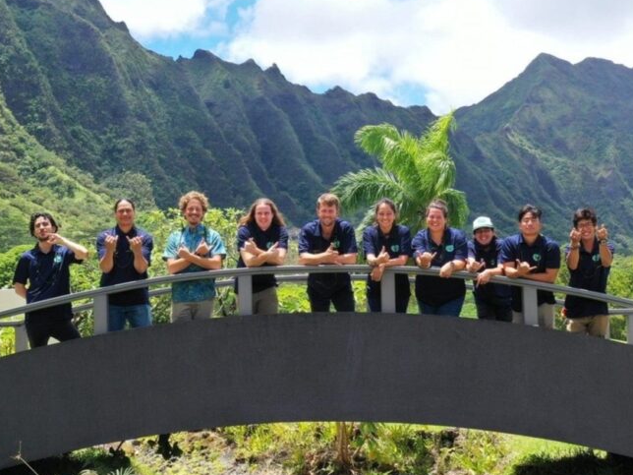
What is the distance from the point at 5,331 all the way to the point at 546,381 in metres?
12.6

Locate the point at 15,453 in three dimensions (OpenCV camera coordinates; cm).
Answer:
(-288, 207, 757)

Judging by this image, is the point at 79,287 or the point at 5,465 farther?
the point at 79,287

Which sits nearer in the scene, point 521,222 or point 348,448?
point 521,222

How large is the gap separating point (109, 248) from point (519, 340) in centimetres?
388

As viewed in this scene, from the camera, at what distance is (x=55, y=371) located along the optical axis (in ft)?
24.6

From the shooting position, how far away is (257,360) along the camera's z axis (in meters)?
7.48

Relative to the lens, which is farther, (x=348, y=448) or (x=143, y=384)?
(x=348, y=448)

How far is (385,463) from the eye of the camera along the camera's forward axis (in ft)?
34.2

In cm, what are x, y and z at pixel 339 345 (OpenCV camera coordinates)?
(22, 102, 749)

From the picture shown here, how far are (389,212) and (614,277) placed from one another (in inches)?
1448

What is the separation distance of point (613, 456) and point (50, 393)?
586 centimetres

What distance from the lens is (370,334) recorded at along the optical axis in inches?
294

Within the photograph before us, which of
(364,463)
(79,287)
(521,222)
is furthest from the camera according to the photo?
(79,287)

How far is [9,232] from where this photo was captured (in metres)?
74.2

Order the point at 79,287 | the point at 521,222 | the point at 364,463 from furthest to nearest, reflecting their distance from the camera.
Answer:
the point at 79,287
the point at 364,463
the point at 521,222

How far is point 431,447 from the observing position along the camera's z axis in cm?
1064

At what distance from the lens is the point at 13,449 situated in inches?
298

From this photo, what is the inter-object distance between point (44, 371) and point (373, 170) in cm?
1604

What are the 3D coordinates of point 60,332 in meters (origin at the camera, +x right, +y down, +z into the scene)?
(-2.44, 0.91, 7.56)

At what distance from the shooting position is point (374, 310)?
7.62m

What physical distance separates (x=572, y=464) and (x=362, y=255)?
36.7 ft

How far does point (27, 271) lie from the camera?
7378 mm
